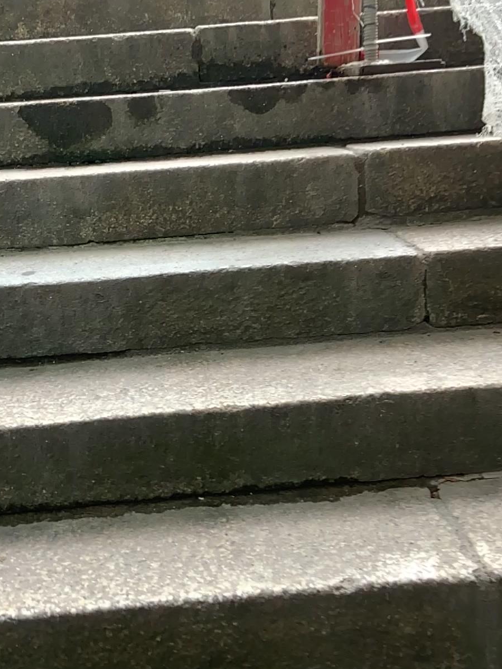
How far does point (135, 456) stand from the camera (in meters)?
1.57

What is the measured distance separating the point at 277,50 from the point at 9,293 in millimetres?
1316

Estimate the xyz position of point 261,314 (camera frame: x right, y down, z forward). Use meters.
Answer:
(0.02, -0.04, 1.85)

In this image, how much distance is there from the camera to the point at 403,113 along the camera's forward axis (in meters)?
2.46

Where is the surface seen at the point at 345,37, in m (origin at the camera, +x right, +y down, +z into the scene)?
(0.27, -0.86, 2.56)

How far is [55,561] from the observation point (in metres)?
1.39

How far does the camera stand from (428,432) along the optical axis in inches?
63.2

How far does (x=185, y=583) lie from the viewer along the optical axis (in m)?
1.32

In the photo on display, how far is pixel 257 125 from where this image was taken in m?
2.42

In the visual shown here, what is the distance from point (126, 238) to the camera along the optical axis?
211cm

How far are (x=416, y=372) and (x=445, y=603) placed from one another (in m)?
0.45

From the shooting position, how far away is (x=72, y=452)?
155cm

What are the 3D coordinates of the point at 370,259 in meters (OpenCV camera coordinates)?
(0.25, -0.16, 1.86)

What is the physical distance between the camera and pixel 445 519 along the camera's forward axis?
146cm

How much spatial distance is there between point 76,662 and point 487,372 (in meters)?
0.86

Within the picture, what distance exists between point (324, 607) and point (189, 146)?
143 cm

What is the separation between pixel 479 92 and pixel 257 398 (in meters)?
1.32

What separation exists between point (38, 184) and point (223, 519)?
100 cm
